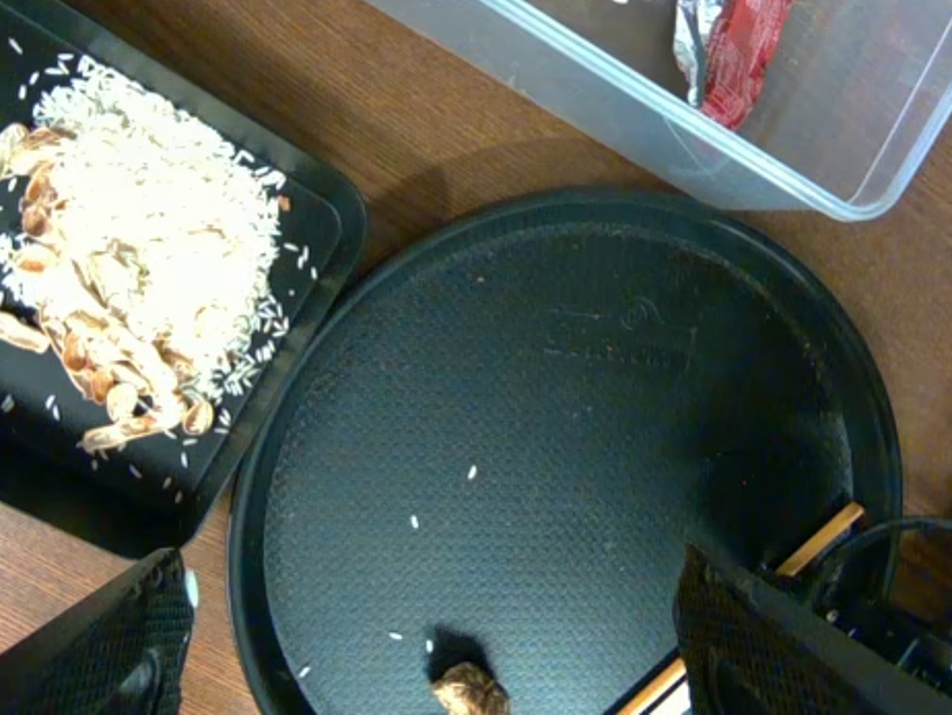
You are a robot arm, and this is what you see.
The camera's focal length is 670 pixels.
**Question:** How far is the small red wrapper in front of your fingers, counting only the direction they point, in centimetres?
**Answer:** 27.5

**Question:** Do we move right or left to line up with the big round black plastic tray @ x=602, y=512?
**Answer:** right

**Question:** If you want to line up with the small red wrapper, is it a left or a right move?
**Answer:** right

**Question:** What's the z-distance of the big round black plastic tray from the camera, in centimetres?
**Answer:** 35.8

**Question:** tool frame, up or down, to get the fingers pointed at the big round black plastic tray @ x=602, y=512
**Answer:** down

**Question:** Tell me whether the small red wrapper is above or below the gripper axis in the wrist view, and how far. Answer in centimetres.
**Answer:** 6.5 up

